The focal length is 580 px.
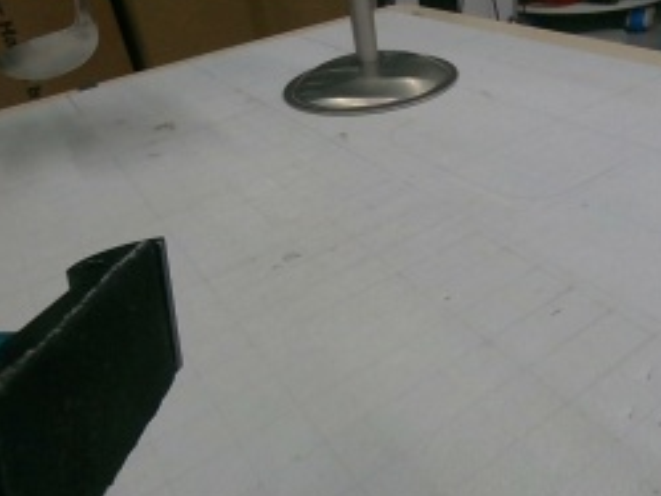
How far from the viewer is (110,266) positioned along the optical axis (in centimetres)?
8.2

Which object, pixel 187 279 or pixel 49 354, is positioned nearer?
pixel 49 354

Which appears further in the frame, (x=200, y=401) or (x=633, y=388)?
(x=200, y=401)

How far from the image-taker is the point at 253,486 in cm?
18.2

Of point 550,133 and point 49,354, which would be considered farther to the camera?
point 550,133

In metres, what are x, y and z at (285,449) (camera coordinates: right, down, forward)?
(-0.014, 0.066, 0.191)

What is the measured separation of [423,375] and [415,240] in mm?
89

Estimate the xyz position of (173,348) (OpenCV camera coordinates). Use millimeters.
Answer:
(-25, 16, 96)

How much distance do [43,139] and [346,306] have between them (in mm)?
360

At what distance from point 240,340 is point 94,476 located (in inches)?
6.62

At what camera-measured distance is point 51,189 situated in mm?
402

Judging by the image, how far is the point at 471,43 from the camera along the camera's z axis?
55.1 cm

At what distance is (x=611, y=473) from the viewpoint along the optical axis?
161 mm

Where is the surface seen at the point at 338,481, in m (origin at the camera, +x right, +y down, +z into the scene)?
(0.003, 0.071, 0.177)

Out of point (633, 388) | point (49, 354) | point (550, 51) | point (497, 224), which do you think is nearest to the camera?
point (49, 354)

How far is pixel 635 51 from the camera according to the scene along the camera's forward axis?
18.20 inches

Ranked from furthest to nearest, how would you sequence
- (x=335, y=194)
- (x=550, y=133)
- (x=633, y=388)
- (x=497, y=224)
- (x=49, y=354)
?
(x=550, y=133)
(x=335, y=194)
(x=497, y=224)
(x=633, y=388)
(x=49, y=354)

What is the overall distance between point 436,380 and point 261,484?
0.068 m

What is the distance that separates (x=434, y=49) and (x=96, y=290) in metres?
0.532

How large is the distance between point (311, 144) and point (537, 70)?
0.674ft

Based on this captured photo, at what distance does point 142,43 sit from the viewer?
122.7 centimetres

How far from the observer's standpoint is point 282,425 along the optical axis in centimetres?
20.0

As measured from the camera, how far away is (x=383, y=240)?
28.5cm
